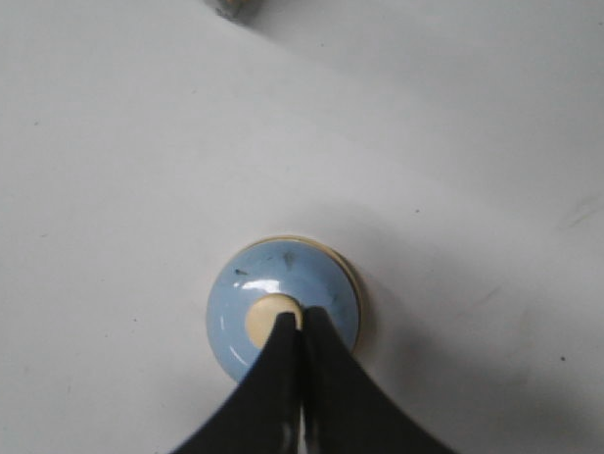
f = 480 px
How far is point (x=289, y=416) from where the picture was taken? (Unit: meters)
Answer: I'd estimate 0.073 m.
If you measured straight from point (x=65, y=318) to point (x=191, y=105) with a ruler, what would you get? (Unit: meters)
Answer: Straight line: 0.111 m.
From where the camera sits, does point (x=377, y=414) lie nearer than point (x=65, y=318)? Yes or no?
Answer: Yes.
distance from point (x=377, y=414) to point (x=289, y=416)? (Unit: meters)
Answer: 0.013 m or so.
What's the depth to point (x=528, y=66)? (Unit: meters)
Answer: Around 0.209 m.
Give the 3D distance separating point (x=546, y=446) and point (x=593, y=324). (Unit: meters)
Answer: Straight line: 0.053 m.
camera to point (x=546, y=446) distance pls
(Unit: meters)
Answer: About 0.198 m from the camera.
the camera and point (x=191, y=105) more than 0.09 m apart? Yes or no?
Answer: Yes.
